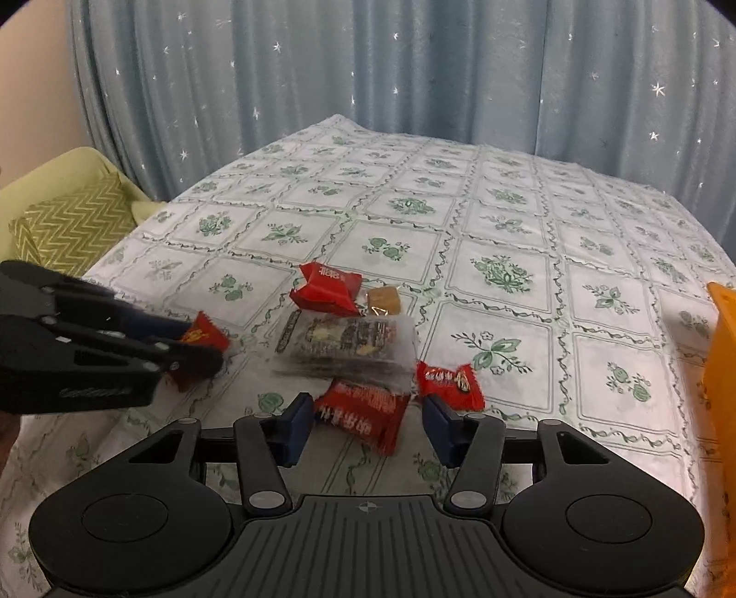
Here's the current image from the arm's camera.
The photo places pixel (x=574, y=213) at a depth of 0.349 meters.
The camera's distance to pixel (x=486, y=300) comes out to 0.241 meters.
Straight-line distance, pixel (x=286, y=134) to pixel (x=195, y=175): 0.408 meters.
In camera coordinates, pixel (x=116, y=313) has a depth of 0.162 meters.
